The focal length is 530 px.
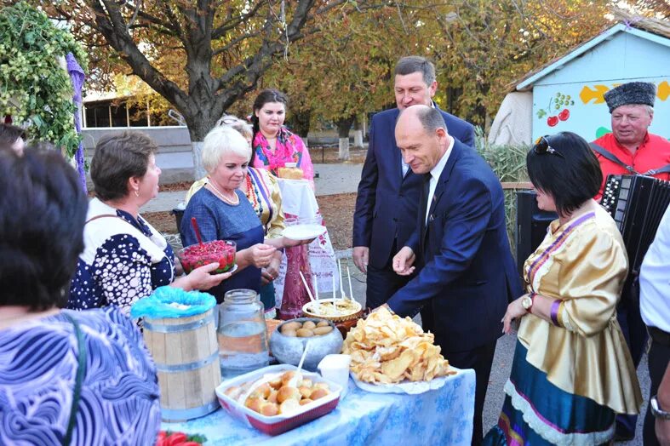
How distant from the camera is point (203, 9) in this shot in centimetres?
756

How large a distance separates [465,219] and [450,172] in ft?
0.86

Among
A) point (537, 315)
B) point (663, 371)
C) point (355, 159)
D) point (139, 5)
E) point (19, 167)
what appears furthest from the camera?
point (355, 159)

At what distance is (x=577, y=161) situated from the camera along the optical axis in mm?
2316

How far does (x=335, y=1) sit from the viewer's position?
8219mm

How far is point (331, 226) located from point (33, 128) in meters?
6.99

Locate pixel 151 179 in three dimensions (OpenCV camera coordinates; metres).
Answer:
(-0.82, -0.20, 2.38)

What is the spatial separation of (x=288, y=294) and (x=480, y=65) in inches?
304

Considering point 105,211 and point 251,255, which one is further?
point 251,255

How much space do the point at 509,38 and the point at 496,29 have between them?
329 mm

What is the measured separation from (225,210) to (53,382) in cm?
211

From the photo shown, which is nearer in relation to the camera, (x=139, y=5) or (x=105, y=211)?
(x=105, y=211)

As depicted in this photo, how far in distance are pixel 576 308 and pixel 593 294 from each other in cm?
9

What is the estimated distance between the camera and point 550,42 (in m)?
9.91

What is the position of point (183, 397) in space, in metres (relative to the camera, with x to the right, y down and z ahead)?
(-0.50, 0.57, 1.74)

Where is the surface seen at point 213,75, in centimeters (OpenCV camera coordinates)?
(-238, -289, 1041)

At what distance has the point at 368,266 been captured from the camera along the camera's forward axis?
368 centimetres

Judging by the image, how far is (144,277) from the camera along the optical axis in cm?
211

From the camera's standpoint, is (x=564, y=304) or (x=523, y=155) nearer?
(x=564, y=304)

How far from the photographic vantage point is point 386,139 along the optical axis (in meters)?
3.58

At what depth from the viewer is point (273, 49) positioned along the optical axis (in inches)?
303

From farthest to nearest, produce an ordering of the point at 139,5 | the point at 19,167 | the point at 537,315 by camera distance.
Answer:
the point at 139,5 → the point at 537,315 → the point at 19,167

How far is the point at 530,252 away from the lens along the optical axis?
5.23 metres
